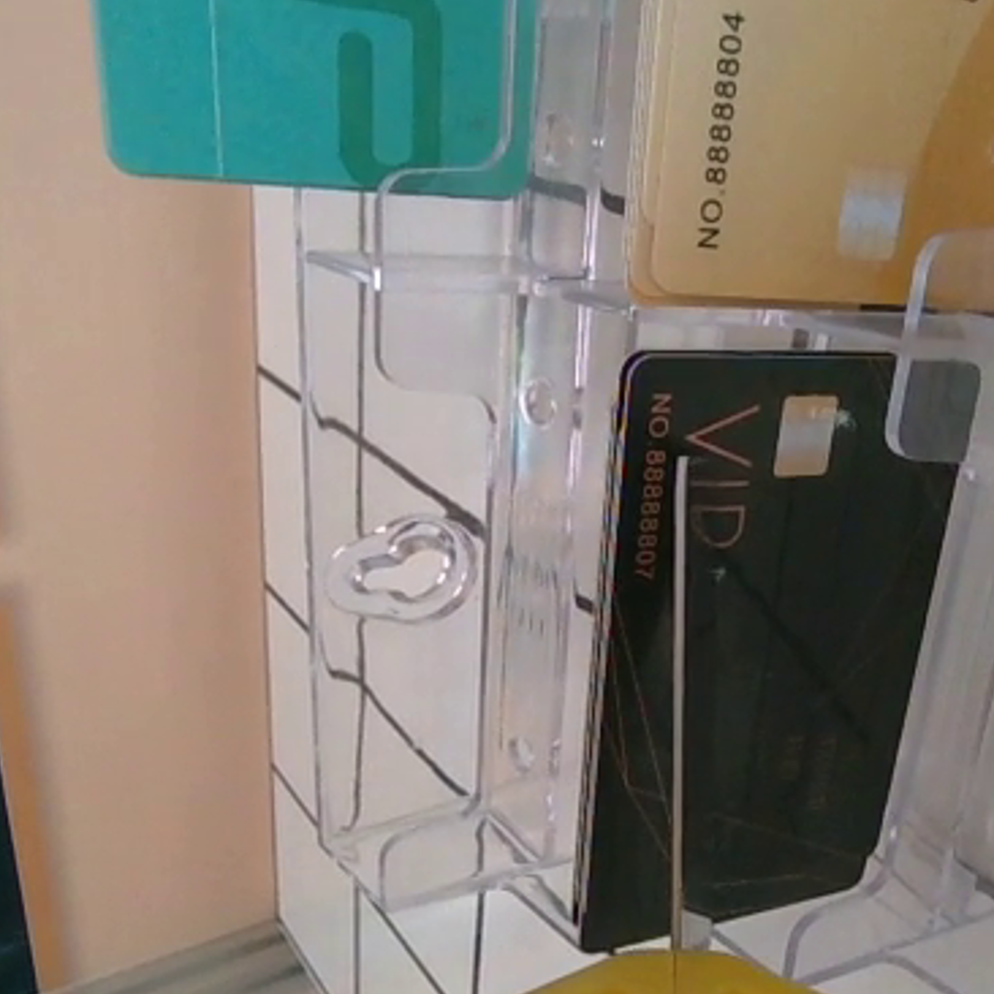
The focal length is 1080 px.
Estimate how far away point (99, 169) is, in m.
0.402
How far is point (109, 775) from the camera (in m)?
0.514
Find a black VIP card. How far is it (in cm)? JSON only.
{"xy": [813, 552], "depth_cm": 14.5}
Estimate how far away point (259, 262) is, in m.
0.418
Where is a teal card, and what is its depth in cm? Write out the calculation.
Location: (313, 71)
Edge pixels: (104, 77), (530, 77)
Size in the image = 530 - 104 = 426 px
Real size ≈ 5.2 cm
Distance = focal length × real size / size in the image = 1080 × 5.2 / 426 = 13.2 cm
